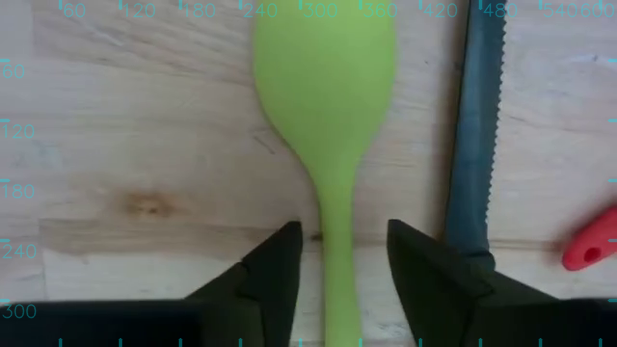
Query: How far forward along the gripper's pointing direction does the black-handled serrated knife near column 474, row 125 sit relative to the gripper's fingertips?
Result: 6 mm
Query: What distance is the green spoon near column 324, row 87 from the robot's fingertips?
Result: 49 mm
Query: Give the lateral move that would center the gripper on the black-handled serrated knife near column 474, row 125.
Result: right: 44 mm
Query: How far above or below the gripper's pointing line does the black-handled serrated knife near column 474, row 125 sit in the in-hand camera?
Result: up: 36 mm
